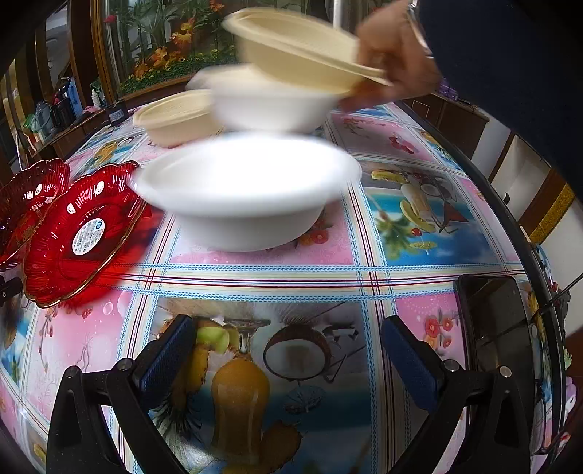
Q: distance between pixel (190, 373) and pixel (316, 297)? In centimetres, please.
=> 8.2
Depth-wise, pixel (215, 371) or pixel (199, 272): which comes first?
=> pixel (215, 371)
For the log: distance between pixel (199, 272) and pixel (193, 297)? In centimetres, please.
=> 1.8
